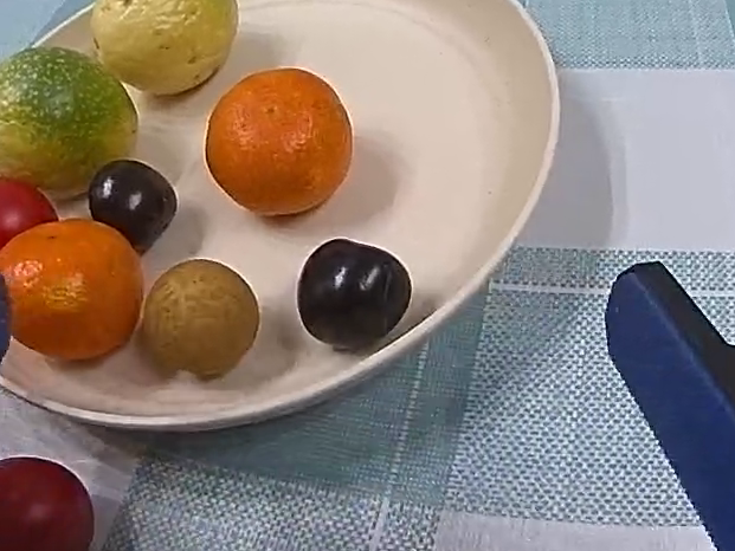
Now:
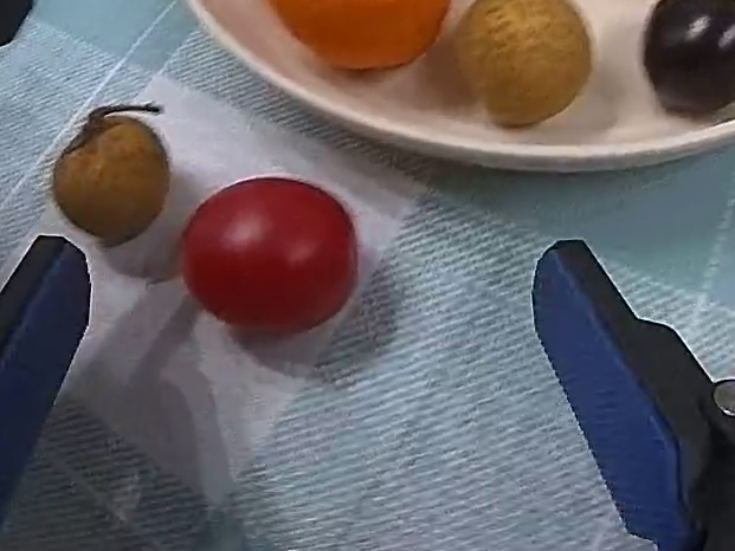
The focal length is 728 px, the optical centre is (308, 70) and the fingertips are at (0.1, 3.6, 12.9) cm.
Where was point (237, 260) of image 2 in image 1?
out of view
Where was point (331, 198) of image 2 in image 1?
[64, 468]
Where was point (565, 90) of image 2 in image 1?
[231, 355]
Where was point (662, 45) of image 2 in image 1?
[313, 298]
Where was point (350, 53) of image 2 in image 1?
[60, 352]
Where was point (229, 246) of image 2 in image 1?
out of view
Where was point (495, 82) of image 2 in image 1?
[179, 356]
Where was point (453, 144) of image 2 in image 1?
[139, 422]
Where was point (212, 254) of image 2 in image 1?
out of view
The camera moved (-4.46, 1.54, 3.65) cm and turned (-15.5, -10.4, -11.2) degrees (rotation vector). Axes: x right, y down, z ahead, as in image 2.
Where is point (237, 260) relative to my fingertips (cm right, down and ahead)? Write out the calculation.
Same point in image 1: out of view, so can't triangulate
Depth ≈ 11.8 cm
Right of the camera = (x − centre x) × depth ÷ focal length = (237 − 308) × 11.8 ÷ 728 = -1.2 cm
Down from the camera = (y − centre y) × depth ÷ focal length = (260 − 70) × 11.8 ÷ 728 = 3.1 cm
Offset = (right, down, depth) − fingertips = (-1.2, 3.1, 11.8) − (0.1, 3.6, 12.9) = (-1.3, -0.5, -1.1) cm
If I closed now, would that point be between the fingertips? yes
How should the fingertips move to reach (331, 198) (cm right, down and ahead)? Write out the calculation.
Same point in image 1: (64, 468)
Lens distortion: too large to triangulate
Depth ≈ 12.6 cm
Right of the camera = (x − centre x) × depth ÷ focal length = (331 − 308) × 12.6 ÷ 728 = 0.4 cm
Down from the camera = (y − centre y) × depth ÷ focal length = (198 − 70) × 12.6 ÷ 728 = 2.2 cm
Offset = (right, down, depth) − fingertips = (0.4, 2.2, 12.6) − (0.1, 3.6, 12.9) = (0.3, -1.4, -0.3) cm
If I closed now, would that point be between the fingertips? maybe
